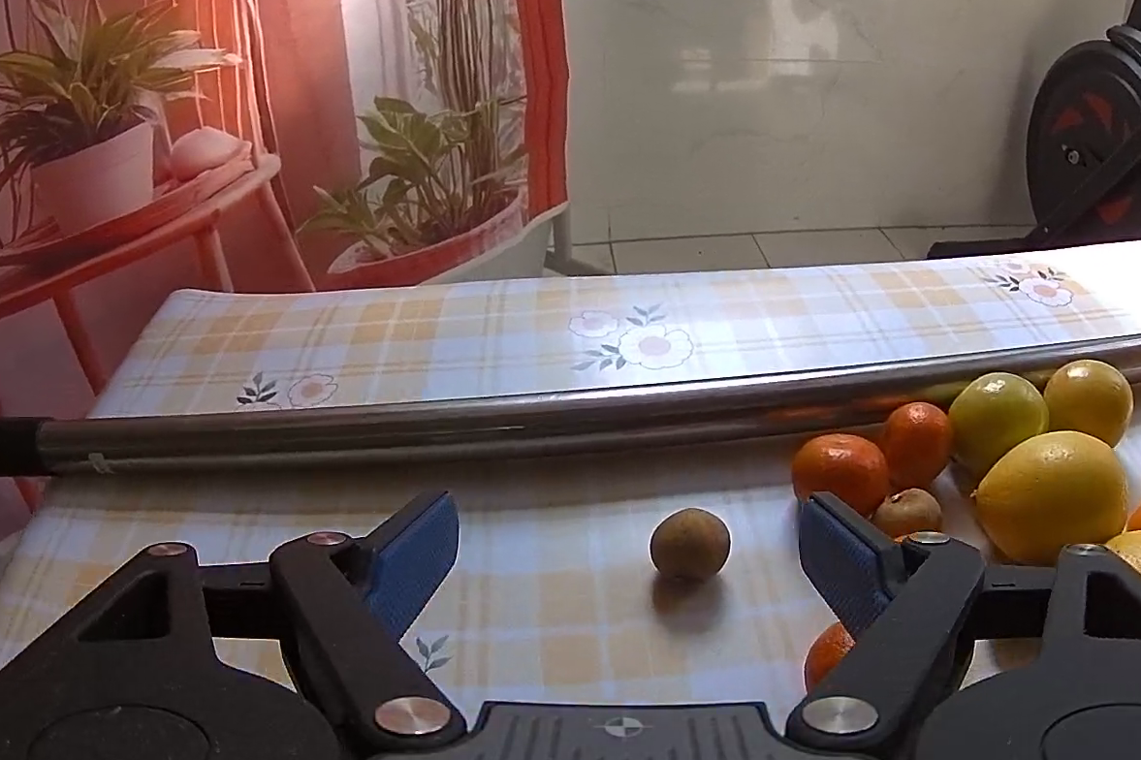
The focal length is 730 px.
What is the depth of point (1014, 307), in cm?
40.6
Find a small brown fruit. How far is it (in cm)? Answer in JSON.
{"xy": [689, 544], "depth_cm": 24.8}
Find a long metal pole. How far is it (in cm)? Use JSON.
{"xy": [587, 421], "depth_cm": 29.9}
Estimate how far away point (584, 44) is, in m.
1.234
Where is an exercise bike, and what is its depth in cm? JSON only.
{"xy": [1131, 137], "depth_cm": 98.3}
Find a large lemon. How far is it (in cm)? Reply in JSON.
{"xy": [1056, 490], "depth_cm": 22.6}
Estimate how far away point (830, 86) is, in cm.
134.1
